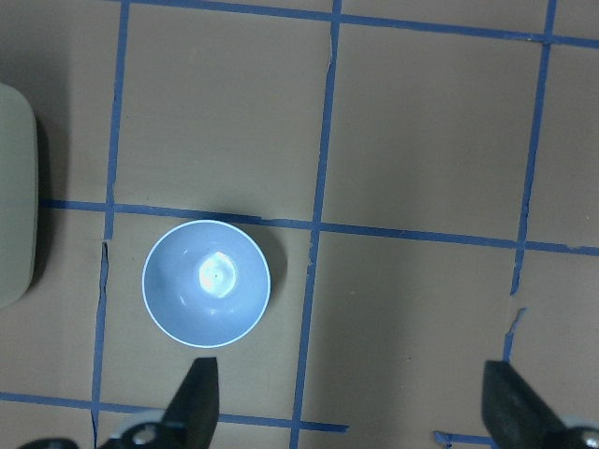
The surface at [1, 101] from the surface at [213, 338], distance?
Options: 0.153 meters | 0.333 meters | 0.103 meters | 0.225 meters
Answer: 0.333 meters
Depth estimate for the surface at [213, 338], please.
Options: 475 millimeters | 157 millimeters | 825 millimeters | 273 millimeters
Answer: 475 millimeters
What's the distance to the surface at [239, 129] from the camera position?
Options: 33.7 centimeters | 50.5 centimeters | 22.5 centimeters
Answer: 50.5 centimeters
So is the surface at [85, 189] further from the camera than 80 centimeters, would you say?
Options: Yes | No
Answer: No
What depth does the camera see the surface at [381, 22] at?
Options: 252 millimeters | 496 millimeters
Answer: 496 millimeters
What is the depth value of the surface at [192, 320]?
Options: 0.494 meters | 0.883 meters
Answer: 0.494 meters
